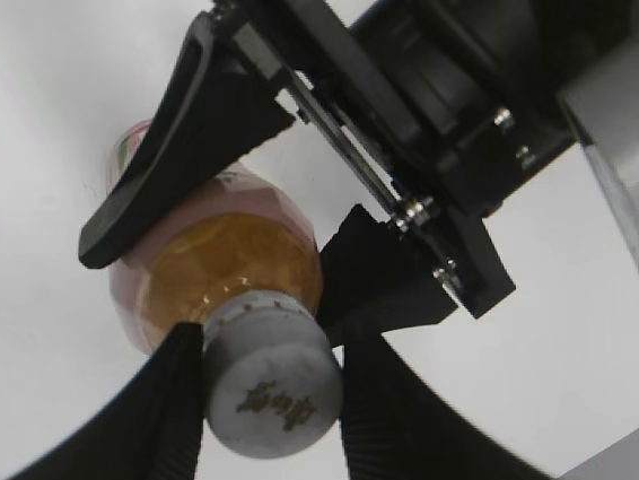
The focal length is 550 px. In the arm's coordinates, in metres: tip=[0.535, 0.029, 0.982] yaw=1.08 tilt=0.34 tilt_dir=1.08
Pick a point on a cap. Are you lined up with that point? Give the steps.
Cap: pixel (272, 390)
Going straight down, the gripper lands at: (274, 366)
Error right in the image ≈ -0.005 m
Error up in the image ≈ 0.002 m
Image right, in the arm's axes = (cos(yaw), sin(yaw)) = (cos(1.08), sin(1.08)) = (0.471, 0.882)
Image up, in the arm's axes = (-sin(yaw), cos(yaw)) = (-0.882, 0.471)
Move = error right · image right + error up · image up = -0.005 · (0.471, 0.882) + 0.002 · (-0.882, 0.471) = (-0.004, -0.003) m
Goal = tip + move = (0.535, 0.029) + (-0.004, -0.003) = (0.531, 0.026) m
Distance to move = √((-0.004)² + (-0.003)²) = 0.005 m
Lined up (within 0.02 m)? 0.005 < 0.02, so yes
